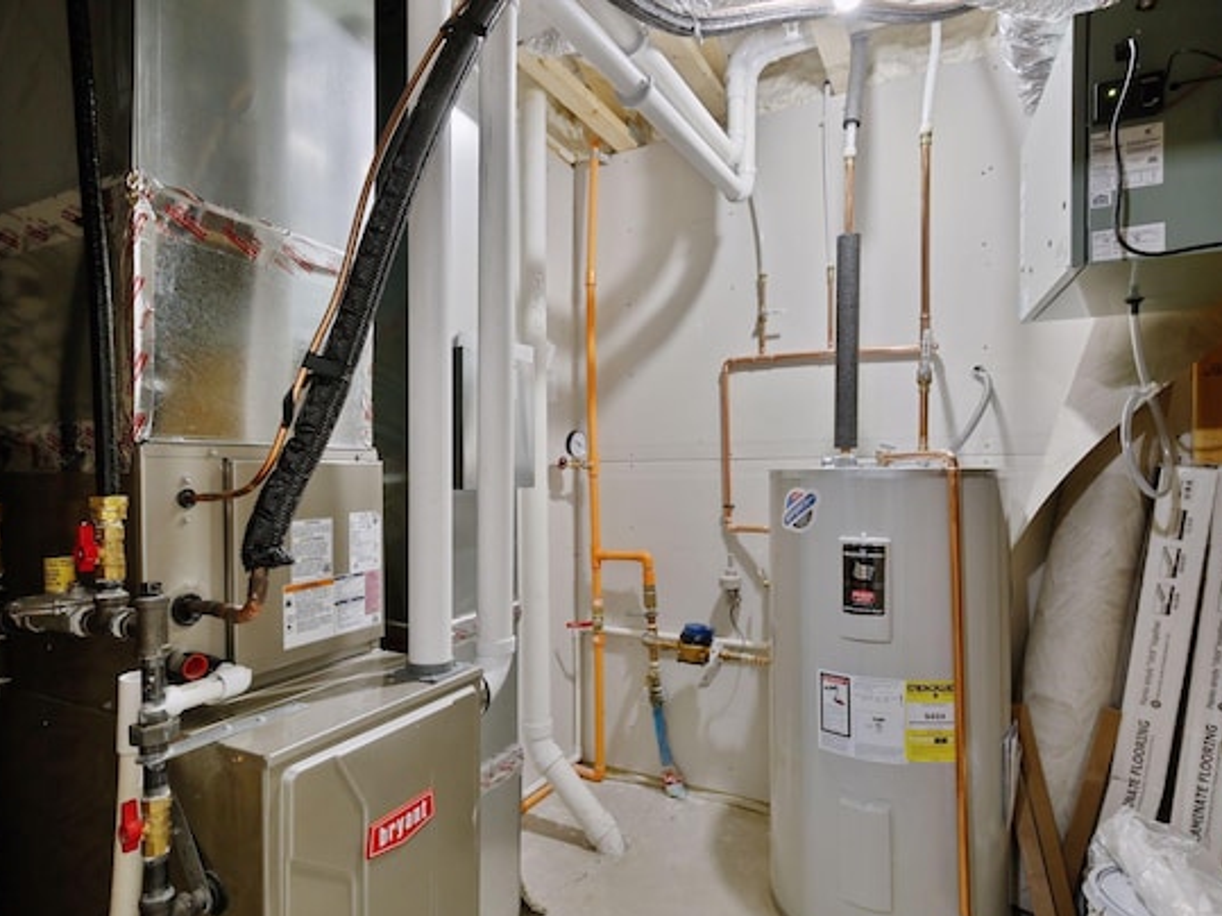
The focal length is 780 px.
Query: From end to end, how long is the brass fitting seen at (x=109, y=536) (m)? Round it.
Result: I'd say 0.1 metres.
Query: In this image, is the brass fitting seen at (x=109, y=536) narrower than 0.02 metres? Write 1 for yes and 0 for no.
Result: 0
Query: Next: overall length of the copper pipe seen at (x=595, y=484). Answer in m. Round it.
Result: Best guess, 2.0 metres.
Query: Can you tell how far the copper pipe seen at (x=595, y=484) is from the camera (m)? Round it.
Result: Depth: 2.5 metres.
